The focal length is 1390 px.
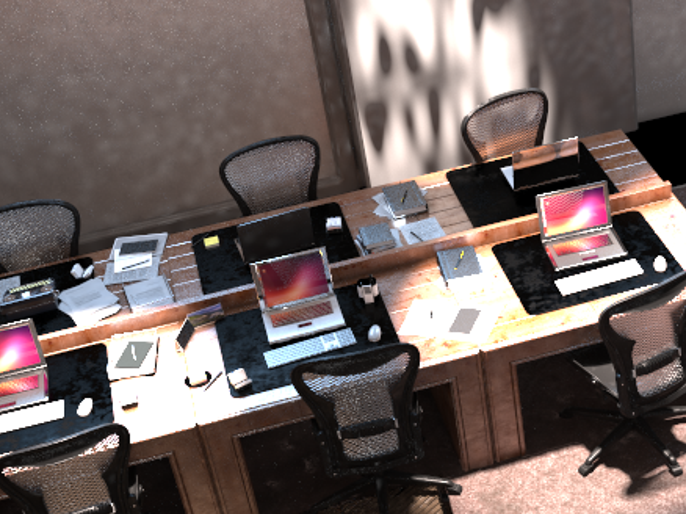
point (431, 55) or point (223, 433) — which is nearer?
point (223, 433)

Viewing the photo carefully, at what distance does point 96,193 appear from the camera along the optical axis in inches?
363

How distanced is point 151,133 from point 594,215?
10.4ft

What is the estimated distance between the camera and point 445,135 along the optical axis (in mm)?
9112

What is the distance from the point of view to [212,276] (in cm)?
754

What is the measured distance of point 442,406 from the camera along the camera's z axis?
23.8 feet

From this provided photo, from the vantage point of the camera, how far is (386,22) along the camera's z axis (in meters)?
8.62

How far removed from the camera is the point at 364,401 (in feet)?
21.1

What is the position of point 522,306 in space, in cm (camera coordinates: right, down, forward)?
(89, 25, 688)

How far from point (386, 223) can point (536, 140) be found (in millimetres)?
1269

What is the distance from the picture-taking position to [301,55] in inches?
354

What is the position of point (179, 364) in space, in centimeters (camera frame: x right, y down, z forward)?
(-79, 53, 694)

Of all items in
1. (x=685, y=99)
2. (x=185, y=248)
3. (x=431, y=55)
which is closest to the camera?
(x=185, y=248)

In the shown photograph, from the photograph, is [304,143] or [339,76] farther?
[339,76]

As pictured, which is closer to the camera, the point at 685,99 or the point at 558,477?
the point at 558,477

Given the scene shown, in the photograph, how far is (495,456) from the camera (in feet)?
23.1

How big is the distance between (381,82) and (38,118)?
7.01 feet

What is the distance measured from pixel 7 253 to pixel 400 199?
220 centimetres

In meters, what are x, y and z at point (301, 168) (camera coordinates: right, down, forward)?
(-0.23, -0.51, 8.13)

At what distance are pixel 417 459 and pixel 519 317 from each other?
87cm

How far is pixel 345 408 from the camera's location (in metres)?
6.44

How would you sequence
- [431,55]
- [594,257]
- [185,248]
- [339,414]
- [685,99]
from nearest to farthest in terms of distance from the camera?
[339,414], [594,257], [185,248], [431,55], [685,99]

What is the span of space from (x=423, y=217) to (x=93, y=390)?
6.70 ft
